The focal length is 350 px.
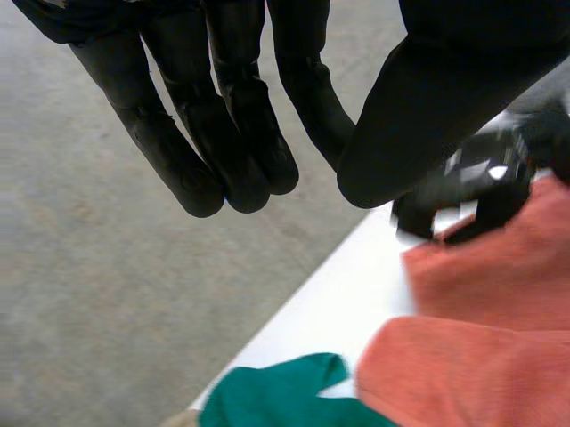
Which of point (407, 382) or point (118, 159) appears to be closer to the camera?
point (407, 382)

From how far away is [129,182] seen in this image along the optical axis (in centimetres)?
64.3

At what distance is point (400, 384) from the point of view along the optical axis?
0.381m

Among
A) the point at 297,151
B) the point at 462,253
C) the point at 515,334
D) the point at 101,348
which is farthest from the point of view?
the point at 297,151

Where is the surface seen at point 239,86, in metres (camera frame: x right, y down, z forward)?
(-0.018, -0.050, 0.135)

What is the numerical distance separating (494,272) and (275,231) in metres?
0.436

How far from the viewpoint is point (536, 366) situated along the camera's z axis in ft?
1.004

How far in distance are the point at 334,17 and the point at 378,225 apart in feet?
1.652

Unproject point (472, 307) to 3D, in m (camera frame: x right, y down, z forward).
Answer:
(0.221, 0.108, 0.411)

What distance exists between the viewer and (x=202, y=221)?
69.8cm

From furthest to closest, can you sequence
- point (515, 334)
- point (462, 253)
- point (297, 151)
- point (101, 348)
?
point (297, 151) > point (101, 348) > point (462, 253) > point (515, 334)

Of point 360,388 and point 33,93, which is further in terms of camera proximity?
point 33,93

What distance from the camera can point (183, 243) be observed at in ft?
2.241

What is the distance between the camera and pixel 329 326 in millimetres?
594

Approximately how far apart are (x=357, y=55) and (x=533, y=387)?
779 millimetres

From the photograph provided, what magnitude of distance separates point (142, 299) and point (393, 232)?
1.658ft

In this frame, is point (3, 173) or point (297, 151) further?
point (297, 151)

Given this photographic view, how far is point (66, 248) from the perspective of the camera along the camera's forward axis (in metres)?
0.602

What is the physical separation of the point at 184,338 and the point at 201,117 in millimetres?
646

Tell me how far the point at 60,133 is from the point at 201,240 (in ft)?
1.013

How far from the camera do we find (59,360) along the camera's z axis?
0.597 m

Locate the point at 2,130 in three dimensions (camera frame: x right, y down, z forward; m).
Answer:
(-0.461, -0.140, 0.563)

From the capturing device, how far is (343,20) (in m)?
0.834
